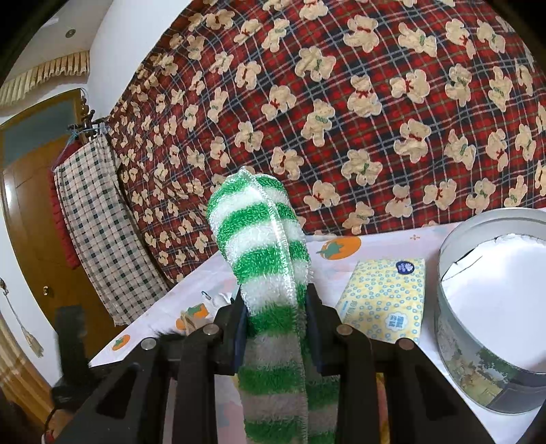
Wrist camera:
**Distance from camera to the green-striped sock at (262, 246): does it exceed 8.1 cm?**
yes

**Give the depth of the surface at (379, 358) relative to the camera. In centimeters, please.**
~6 cm

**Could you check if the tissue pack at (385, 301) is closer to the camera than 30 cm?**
yes

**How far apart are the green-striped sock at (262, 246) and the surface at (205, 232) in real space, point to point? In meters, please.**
~0.67 m

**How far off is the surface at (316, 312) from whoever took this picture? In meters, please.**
~0.09 m

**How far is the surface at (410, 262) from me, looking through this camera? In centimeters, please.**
~21 cm

